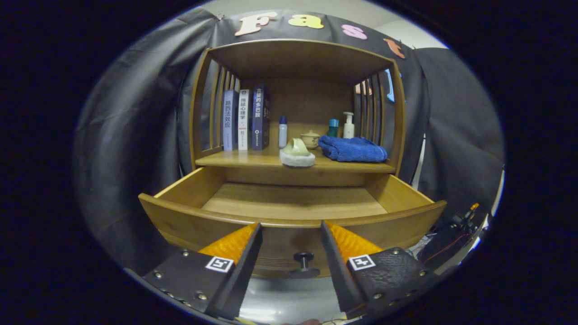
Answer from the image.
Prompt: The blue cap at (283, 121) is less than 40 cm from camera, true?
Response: nope

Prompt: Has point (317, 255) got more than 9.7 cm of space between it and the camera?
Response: yep

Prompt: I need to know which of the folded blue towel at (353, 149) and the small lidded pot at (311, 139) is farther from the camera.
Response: small lidded pot

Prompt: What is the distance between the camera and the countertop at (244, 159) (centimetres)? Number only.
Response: 35.9

